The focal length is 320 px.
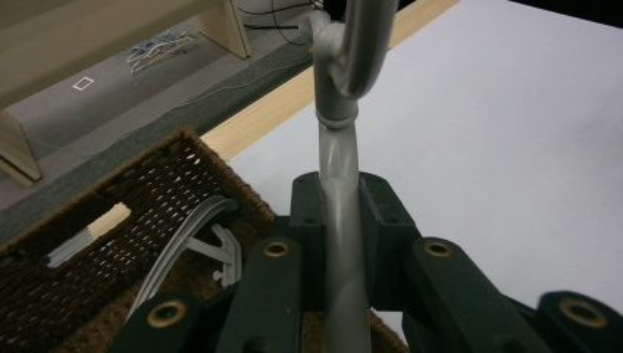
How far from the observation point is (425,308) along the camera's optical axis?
0.064m

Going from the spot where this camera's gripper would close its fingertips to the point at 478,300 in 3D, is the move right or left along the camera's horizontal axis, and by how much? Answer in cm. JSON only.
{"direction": "right", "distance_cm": 2.0}

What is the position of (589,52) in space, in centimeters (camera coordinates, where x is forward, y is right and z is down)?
(48.7, 42.9, -19.2)

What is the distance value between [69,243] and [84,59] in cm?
136.4

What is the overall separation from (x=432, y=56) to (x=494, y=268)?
366 mm

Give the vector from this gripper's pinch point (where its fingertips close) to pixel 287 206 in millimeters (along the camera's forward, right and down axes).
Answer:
(270, -39, 28)

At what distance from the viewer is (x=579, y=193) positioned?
1.147ft

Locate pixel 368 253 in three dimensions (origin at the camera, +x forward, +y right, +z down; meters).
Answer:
(0.086, 0.015, 0.021)

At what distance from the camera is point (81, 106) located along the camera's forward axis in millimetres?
1746

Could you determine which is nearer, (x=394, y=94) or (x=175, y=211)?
(x=175, y=211)

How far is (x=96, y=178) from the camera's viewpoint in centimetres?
140.2

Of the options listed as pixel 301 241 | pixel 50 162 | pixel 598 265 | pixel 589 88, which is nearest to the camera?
pixel 301 241

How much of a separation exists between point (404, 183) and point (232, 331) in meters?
0.358

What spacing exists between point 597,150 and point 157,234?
521 mm

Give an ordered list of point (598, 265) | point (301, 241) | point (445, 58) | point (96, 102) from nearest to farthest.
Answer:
point (301, 241), point (598, 265), point (445, 58), point (96, 102)

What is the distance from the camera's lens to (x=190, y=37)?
2041mm

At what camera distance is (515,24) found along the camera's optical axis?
55.9 cm

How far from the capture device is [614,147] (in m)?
0.379

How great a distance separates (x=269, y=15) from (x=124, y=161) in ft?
4.323

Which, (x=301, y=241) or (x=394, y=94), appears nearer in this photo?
(x=301, y=241)

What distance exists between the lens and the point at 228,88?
167.7cm

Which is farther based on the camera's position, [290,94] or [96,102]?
[96,102]

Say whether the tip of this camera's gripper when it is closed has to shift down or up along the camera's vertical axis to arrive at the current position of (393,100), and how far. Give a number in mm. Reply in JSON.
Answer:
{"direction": "up", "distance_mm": 122}

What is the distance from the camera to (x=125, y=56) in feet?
6.638

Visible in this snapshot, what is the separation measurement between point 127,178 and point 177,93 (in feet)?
5.215

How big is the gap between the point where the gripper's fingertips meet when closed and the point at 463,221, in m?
0.283

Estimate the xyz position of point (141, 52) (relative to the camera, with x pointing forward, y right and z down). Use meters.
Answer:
(2.010, -1.077, -0.791)
